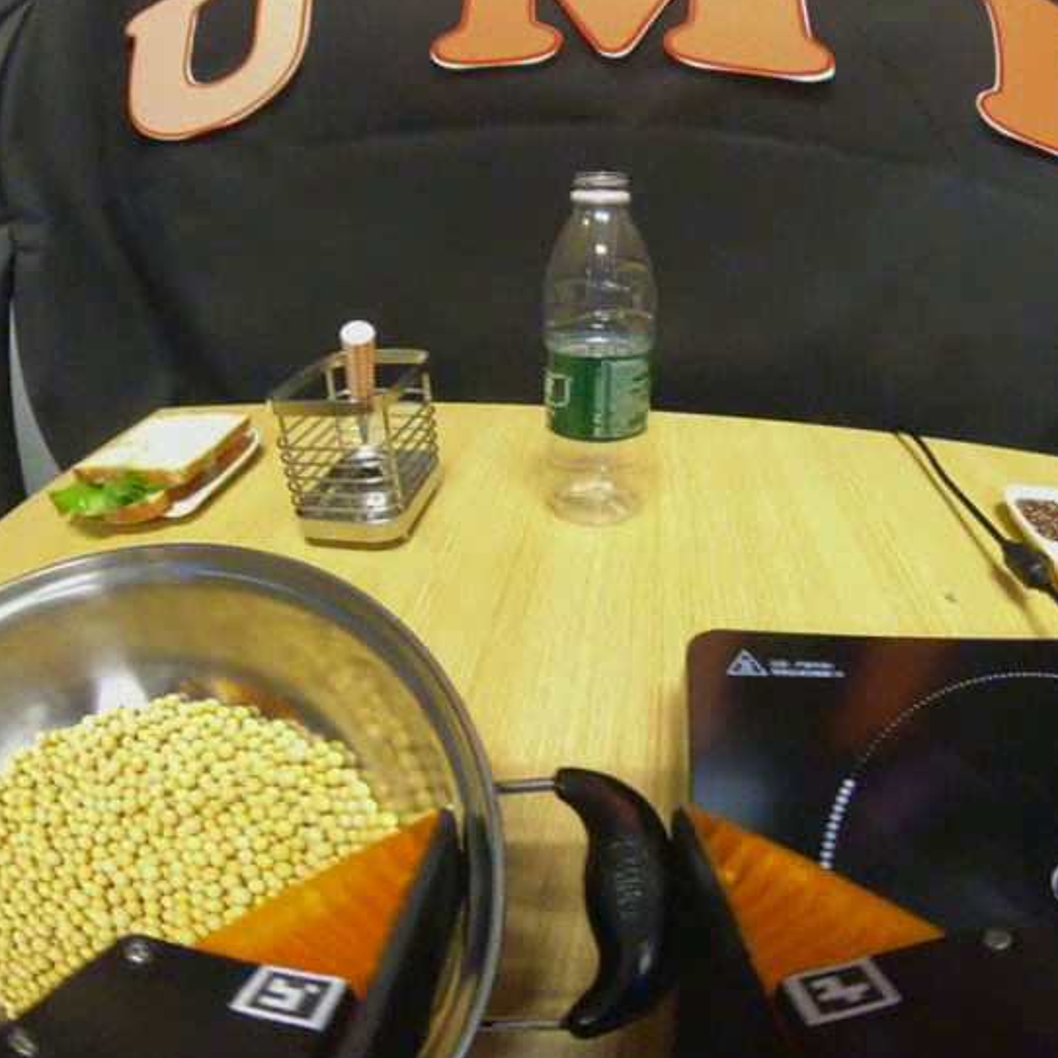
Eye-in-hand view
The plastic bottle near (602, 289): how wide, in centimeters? 5.9
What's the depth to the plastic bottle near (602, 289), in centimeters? 30.4
